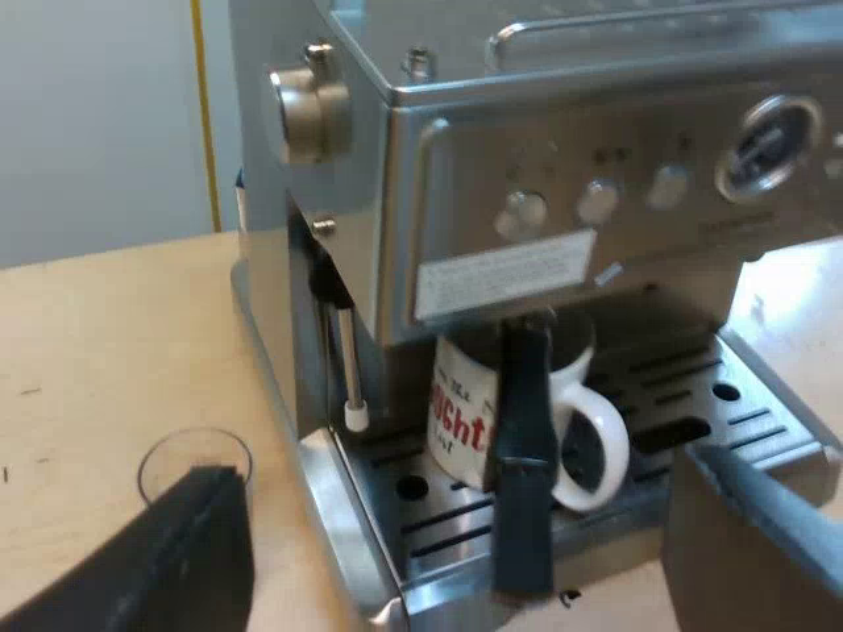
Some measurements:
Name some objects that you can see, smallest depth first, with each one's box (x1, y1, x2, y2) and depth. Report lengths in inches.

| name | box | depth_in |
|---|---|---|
| silver espresso machine | [231, 0, 843, 631] | 9.3 |
| clear drinking glass | [138, 428, 254, 508] | 15.2 |
| white mug | [428, 311, 630, 512] | 15.9 |

